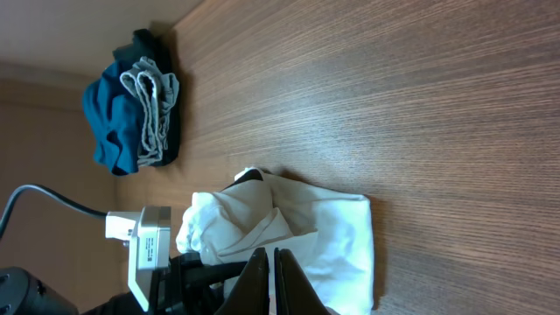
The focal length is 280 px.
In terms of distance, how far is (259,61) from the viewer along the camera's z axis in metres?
0.40

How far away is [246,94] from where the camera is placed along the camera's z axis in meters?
0.42

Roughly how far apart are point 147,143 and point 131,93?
97 mm

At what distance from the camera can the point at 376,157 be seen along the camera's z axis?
0.28m

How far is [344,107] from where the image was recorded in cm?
30.8

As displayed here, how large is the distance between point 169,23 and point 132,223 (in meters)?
0.50

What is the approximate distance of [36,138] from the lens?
78.2 centimetres

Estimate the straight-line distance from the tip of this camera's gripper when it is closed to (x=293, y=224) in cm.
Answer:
25.1

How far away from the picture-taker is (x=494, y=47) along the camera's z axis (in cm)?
21.4

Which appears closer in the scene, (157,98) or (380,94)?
(380,94)

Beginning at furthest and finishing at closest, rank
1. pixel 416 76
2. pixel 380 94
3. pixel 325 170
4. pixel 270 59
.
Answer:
1. pixel 270 59
2. pixel 325 170
3. pixel 380 94
4. pixel 416 76

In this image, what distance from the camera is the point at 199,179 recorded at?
530 mm

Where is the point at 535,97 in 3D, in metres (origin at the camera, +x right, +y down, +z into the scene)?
(0.183, -0.042, 0.198)

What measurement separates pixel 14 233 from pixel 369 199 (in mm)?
919

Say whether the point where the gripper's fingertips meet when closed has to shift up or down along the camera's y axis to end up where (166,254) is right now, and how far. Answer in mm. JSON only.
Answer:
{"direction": "down", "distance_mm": 42}

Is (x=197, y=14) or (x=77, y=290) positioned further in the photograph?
(x=77, y=290)

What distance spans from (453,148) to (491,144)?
1.01 inches

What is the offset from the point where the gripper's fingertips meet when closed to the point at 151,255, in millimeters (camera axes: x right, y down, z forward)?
(-96, 41, 122)

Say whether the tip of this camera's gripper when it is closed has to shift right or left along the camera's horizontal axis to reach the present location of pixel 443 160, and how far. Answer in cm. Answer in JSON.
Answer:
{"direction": "right", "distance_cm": 14.2}

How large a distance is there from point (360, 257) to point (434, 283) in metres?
0.07

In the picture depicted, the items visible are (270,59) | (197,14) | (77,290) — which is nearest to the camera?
(270,59)

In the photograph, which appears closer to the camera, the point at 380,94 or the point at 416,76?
the point at 416,76

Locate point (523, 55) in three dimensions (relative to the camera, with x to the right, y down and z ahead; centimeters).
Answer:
(17.8, -7.3, 20.3)

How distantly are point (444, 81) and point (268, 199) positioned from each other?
0.712 ft

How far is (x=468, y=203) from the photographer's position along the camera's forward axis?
22.8cm

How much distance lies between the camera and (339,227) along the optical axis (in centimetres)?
30.4

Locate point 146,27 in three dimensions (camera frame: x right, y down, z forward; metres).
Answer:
(-0.274, -0.271, 0.590)
